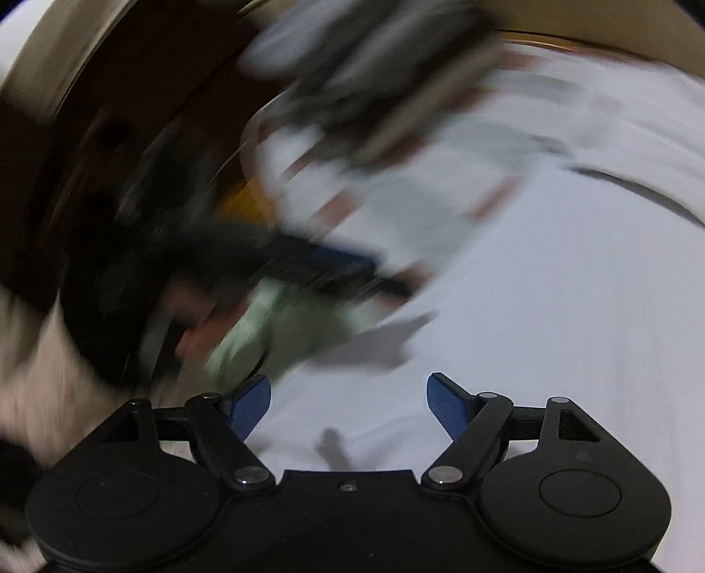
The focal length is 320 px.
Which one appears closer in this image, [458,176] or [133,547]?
[133,547]

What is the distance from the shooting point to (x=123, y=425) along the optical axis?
70 millimetres

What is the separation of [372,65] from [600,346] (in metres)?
0.351

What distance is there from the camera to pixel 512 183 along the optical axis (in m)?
0.258

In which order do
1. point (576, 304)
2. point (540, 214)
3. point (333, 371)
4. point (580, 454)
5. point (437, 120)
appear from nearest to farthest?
point (580, 454) → point (576, 304) → point (540, 214) → point (333, 371) → point (437, 120)

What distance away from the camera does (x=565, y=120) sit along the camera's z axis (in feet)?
0.804

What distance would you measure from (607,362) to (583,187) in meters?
0.146

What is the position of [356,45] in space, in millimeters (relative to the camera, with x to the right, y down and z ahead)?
(3, -298, 288)

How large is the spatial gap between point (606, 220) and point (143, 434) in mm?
283

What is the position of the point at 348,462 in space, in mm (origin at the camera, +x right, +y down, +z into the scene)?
(-4, 119, 232)

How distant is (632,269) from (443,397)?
0.548 feet

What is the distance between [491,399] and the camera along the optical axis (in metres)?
0.092

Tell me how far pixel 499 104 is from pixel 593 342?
12.31 inches

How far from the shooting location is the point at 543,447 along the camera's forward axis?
61mm

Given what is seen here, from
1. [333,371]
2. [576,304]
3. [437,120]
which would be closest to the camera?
[576,304]

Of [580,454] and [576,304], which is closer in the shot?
[580,454]

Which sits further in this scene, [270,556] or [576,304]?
[576,304]

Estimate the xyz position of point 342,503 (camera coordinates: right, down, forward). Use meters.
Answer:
(-0.002, 0.035, 0.051)

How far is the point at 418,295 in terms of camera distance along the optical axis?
0.270 m

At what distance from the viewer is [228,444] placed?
67 millimetres

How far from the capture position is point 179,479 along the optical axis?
0.167 ft

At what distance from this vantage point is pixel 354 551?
0.130ft

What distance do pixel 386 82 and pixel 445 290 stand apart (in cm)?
26.3
